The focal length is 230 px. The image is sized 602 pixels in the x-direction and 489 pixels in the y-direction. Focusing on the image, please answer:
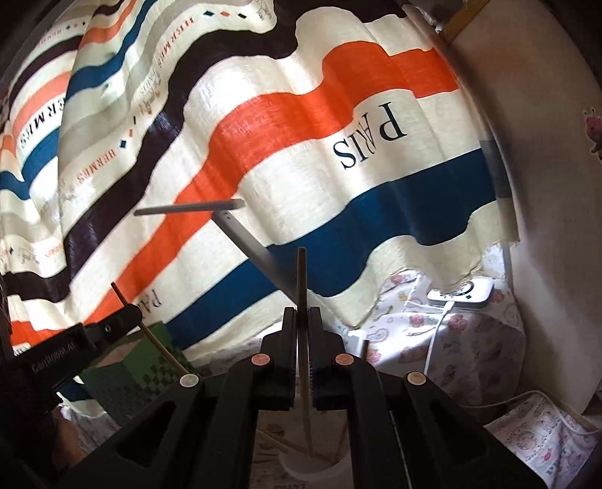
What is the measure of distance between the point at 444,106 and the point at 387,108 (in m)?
0.10

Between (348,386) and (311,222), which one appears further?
(311,222)

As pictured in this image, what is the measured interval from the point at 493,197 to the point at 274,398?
29.8 centimetres

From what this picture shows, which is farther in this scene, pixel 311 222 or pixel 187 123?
pixel 187 123

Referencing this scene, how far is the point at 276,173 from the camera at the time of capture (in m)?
0.20

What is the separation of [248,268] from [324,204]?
6.68 inches

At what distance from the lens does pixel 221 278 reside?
0.34 metres

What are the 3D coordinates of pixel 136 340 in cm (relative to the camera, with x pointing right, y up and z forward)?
(-31.3, -18.0, 33.3)

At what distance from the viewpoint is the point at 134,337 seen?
0.34m

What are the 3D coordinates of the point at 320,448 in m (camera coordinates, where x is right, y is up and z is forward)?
(0.025, -0.257, 0.209)

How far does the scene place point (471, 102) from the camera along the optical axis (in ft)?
0.57

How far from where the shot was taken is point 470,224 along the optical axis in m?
0.19

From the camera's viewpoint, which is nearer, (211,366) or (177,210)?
(177,210)

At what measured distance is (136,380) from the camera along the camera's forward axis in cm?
21.0

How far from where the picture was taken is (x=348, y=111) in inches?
8.47

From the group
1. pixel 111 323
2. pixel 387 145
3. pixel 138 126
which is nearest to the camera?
pixel 111 323

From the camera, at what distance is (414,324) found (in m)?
0.28

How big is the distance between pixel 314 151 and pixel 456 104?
183 mm

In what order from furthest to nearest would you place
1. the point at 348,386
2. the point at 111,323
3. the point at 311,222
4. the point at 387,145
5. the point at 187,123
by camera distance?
the point at 187,123
the point at 311,222
the point at 387,145
the point at 111,323
the point at 348,386

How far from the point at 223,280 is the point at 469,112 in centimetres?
40.6

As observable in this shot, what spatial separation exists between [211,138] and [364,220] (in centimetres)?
19.6

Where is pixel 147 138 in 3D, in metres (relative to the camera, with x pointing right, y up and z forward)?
(-0.249, 0.174, 0.288)

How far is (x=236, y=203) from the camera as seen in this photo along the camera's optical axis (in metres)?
0.26
